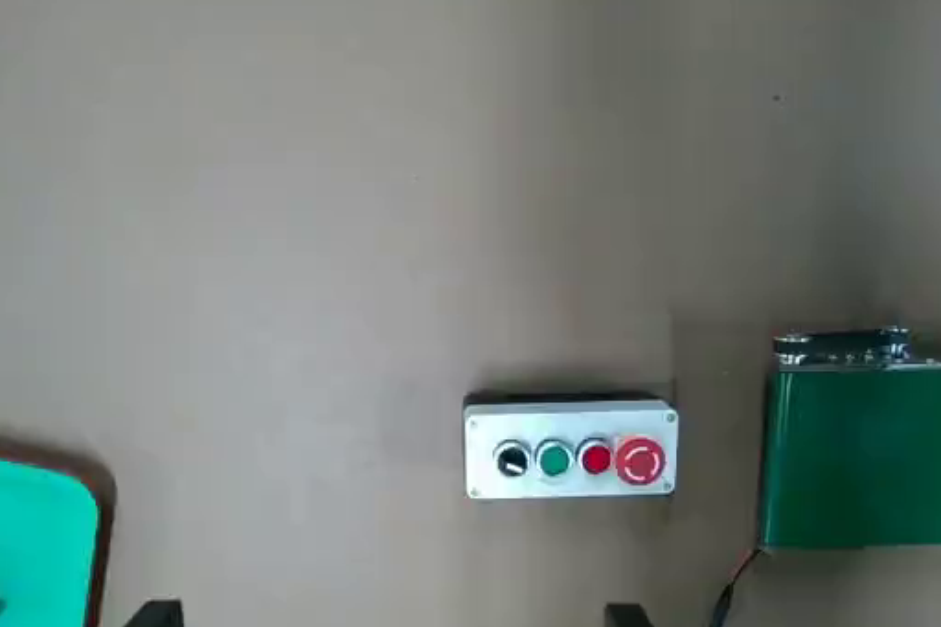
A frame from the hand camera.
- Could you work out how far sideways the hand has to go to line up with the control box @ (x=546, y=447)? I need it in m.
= 0.088 right
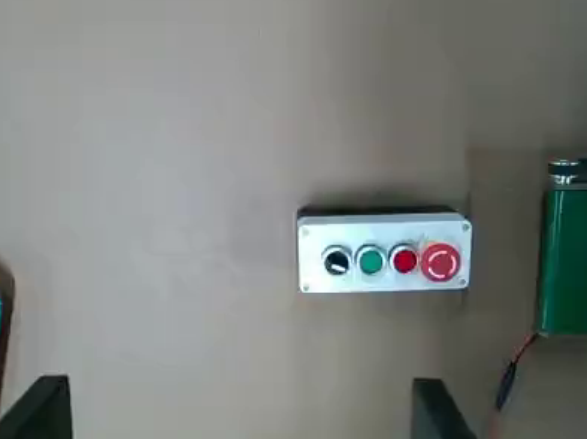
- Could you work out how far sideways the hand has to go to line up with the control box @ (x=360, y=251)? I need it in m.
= 0.084 right
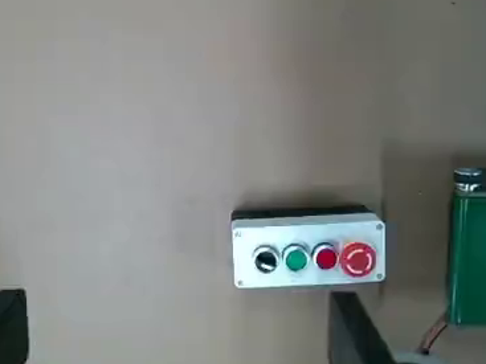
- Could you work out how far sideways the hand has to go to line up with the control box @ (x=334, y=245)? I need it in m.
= 0.141 right
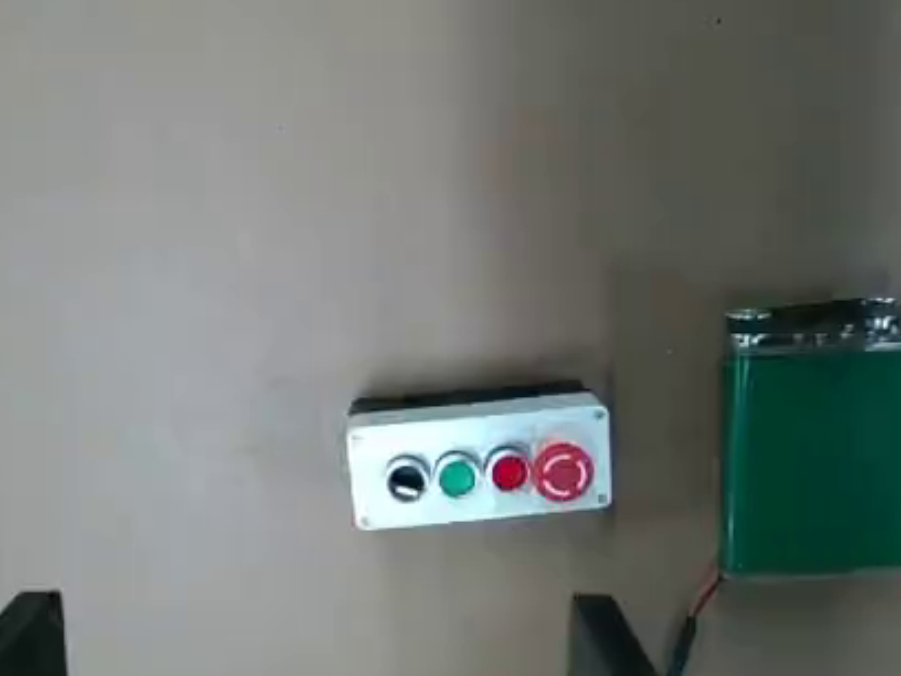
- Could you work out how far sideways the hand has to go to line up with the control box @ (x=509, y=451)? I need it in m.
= 0.091 right
